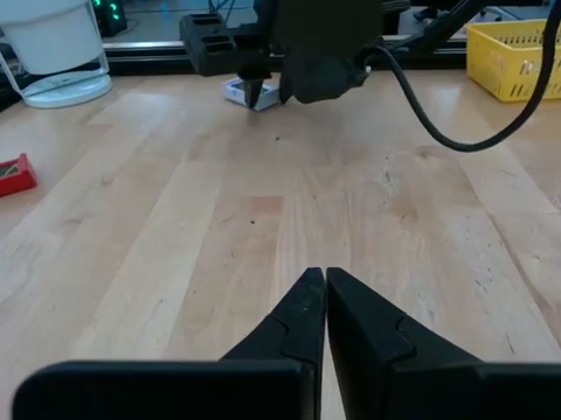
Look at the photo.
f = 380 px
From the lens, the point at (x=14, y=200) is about 0.29 metres away.
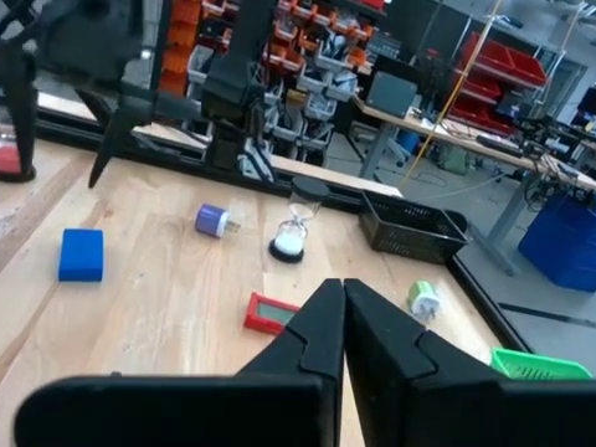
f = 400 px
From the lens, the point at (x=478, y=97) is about 4.51 metres away.
